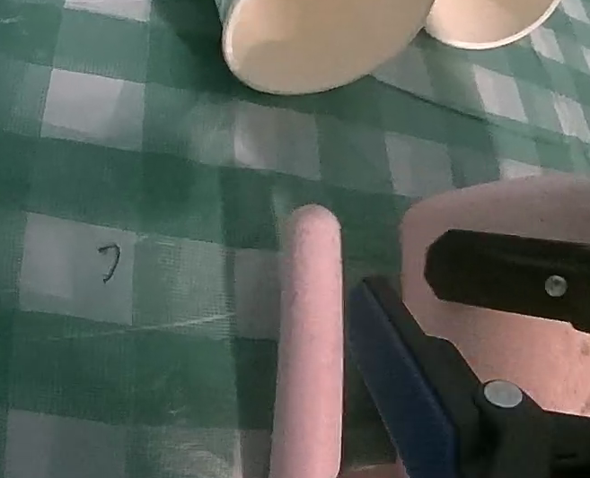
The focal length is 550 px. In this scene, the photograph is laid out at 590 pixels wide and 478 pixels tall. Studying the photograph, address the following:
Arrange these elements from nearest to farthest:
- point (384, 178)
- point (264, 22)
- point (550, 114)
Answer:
point (264, 22), point (384, 178), point (550, 114)

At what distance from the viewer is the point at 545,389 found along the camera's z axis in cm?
14.0

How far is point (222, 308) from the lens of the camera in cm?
17.8

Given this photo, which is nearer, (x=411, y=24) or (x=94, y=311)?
(x=94, y=311)

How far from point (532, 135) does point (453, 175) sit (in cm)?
7.6

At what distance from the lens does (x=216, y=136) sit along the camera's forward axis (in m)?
0.197

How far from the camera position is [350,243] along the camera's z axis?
0.685ft

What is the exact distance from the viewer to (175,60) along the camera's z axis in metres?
0.201

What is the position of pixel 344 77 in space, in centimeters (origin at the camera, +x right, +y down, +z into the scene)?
(2.2, -6.6, 22.4)

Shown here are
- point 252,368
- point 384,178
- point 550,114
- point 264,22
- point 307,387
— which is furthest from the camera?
point 550,114

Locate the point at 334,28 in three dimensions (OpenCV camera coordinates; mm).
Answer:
(19, -86, 219)

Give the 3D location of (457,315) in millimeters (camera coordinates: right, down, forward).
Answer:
(45, 22, 147)

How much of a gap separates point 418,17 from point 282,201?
0.090m

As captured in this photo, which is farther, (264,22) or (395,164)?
(395,164)

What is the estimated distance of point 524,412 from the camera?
81 millimetres

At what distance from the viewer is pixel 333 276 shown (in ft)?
0.534

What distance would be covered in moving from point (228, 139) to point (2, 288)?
9.7 cm

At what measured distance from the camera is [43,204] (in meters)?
0.162

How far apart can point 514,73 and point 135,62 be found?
0.220 m

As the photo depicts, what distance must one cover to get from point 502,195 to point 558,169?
0.538ft

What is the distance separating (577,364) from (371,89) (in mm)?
151

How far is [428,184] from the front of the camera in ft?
0.777

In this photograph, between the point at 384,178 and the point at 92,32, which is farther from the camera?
the point at 384,178
